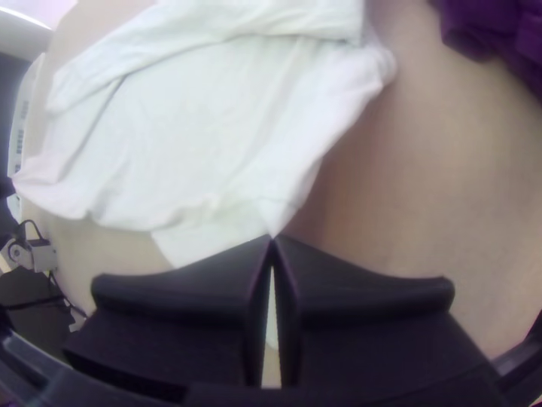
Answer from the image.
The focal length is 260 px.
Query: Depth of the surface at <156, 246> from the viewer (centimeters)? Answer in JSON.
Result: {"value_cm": 27.3}
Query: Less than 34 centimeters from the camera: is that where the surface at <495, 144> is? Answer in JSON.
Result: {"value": true}
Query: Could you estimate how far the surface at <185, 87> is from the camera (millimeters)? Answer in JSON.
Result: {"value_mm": 246}
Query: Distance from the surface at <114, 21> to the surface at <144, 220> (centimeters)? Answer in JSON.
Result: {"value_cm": 36.5}
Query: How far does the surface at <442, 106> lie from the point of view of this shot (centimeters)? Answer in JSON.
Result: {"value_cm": 16.2}
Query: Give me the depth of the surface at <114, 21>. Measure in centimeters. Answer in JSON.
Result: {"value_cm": 31.0}
